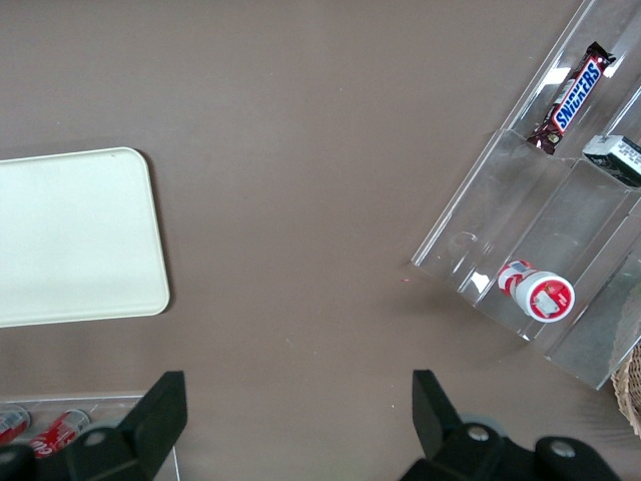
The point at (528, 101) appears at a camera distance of 21.1in.
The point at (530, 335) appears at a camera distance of 22.6in.
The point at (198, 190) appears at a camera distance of 23.5in.
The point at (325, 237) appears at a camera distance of 23.5in.
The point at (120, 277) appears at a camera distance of 24.5in.
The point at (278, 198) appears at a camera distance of 23.3in.
